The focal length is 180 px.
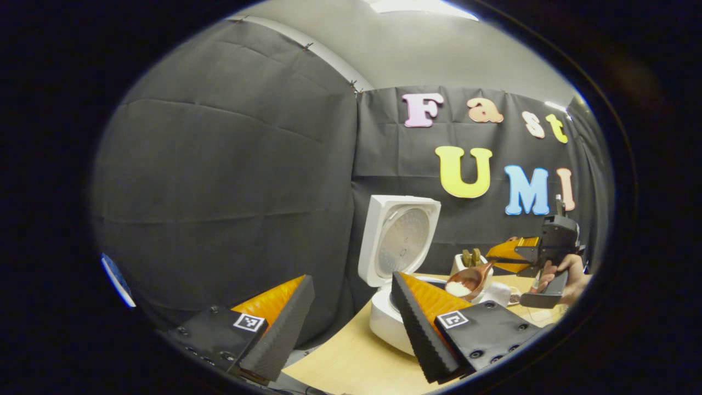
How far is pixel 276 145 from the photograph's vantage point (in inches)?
25.98

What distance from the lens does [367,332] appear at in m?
0.361

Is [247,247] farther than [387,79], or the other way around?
[387,79]

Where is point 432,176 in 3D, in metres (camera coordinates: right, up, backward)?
(0.465, 0.151, -0.929)

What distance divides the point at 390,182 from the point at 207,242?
978mm

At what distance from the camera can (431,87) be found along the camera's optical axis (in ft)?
3.209

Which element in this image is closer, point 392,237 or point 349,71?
point 392,237

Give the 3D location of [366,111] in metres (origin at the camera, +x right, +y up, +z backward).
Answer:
(0.109, 0.774, -1.183)

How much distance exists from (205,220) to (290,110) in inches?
25.94

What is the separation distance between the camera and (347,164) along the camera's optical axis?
1.092m

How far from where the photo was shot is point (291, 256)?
0.719m

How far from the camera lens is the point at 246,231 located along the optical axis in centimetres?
55.1

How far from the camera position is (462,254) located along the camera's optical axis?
62.9 cm

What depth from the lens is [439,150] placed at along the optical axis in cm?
91.8

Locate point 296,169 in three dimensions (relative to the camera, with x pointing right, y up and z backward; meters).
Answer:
(-0.251, 0.160, -0.762)

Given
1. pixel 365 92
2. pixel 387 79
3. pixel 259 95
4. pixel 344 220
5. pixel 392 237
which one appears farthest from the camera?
pixel 387 79

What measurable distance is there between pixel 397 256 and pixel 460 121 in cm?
104.5

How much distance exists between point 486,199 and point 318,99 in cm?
116.6

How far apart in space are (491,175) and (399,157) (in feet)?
1.925

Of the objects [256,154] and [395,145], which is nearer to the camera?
[256,154]

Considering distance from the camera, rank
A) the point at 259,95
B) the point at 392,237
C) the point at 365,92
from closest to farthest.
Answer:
1. the point at 392,237
2. the point at 259,95
3. the point at 365,92

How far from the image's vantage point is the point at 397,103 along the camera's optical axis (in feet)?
3.566

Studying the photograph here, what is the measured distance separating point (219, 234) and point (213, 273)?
166 millimetres
